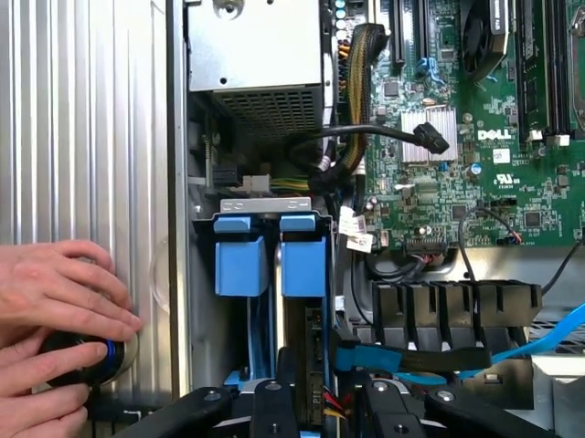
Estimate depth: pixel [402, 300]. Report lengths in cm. 23.0 centimeters.
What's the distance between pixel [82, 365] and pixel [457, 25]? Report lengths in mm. 427 millimeters.
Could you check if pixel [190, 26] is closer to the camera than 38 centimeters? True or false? True.
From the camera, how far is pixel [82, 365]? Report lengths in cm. 29.3 centimeters.
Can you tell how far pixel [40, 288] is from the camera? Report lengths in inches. 11.1 inches.
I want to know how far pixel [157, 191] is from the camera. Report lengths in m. 0.353 meters.
